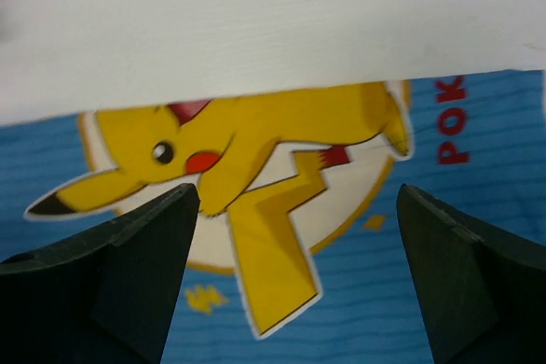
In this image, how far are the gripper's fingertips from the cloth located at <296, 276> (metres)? 0.137
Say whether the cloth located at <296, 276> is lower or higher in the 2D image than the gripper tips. lower
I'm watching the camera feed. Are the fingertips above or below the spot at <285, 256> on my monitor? above
